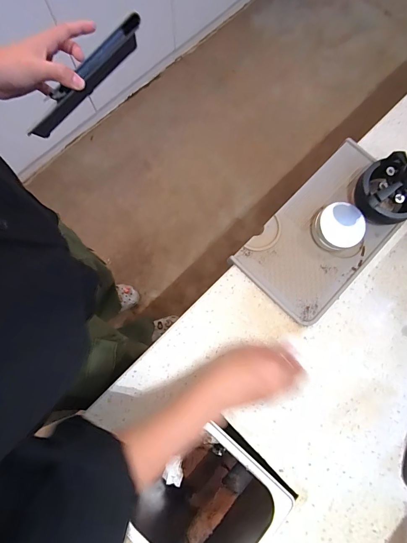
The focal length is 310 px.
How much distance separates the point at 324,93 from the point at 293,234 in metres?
1.362

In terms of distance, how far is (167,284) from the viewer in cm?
121.2

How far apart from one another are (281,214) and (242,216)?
2.710 feet

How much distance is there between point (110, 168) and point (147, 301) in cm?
58.4

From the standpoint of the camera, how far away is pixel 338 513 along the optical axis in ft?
1.240

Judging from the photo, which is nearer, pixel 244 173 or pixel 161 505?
pixel 161 505

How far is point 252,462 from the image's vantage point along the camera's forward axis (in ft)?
1.269

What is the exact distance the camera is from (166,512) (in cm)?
45.8

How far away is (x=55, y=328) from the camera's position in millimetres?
250

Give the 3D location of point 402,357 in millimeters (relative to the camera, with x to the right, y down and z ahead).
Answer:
(268, 116, 416)

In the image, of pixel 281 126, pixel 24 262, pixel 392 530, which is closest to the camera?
pixel 24 262

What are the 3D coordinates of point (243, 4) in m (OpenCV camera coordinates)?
(0.184, -1.240, 1.438)

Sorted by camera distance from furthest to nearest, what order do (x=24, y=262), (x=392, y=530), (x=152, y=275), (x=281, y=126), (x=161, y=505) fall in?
(x=281, y=126), (x=152, y=275), (x=161, y=505), (x=392, y=530), (x=24, y=262)

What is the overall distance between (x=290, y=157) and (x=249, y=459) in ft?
4.010

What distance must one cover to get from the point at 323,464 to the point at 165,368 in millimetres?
232

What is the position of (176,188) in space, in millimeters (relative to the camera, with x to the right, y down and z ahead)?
(-112, -345, 1285)

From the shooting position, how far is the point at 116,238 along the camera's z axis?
4.107 feet

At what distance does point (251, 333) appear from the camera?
0.418 meters

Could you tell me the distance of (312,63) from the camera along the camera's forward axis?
141.4cm

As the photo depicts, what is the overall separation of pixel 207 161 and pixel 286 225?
95.8 centimetres

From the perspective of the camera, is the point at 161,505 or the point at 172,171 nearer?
the point at 161,505

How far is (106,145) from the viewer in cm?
131.2

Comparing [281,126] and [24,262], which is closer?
[24,262]
